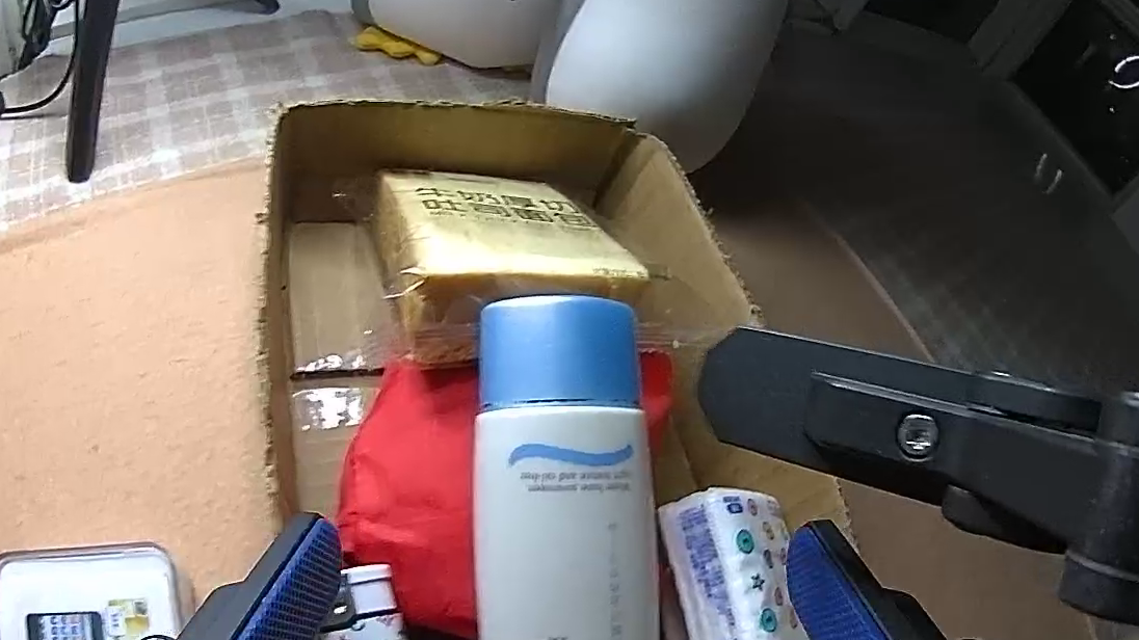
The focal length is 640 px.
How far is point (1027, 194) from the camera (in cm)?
71.2
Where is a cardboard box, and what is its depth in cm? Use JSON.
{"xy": [327, 330], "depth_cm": 24.2}
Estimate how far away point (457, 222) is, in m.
0.21
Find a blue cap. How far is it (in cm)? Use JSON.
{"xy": [547, 349], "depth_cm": 16.4}
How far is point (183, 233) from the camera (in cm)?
24.8
